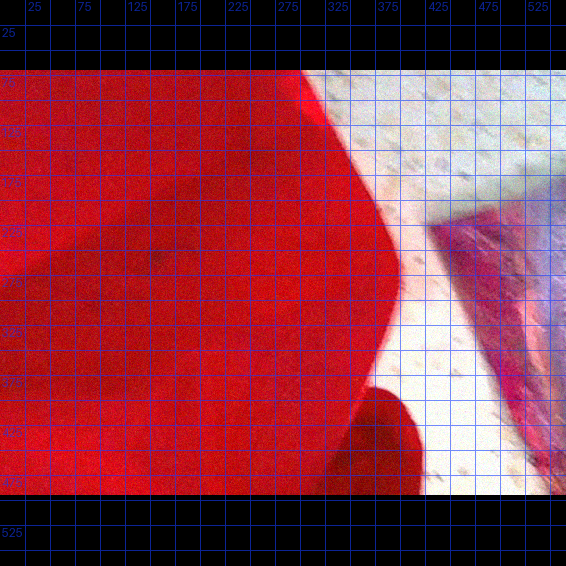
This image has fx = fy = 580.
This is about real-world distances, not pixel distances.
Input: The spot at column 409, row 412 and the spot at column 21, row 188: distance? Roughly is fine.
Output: About 142 mm
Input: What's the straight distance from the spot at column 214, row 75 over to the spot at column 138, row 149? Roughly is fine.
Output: About 31 mm
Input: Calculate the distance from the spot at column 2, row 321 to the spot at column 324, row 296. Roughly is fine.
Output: About 106 mm
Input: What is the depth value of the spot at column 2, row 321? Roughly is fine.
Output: About 187 mm
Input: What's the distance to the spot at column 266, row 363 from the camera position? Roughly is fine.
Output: About 165 mm
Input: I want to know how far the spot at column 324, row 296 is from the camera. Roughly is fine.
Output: About 181 mm
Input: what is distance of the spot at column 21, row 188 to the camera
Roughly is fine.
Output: About 182 mm
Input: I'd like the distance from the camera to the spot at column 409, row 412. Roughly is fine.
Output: About 185 mm
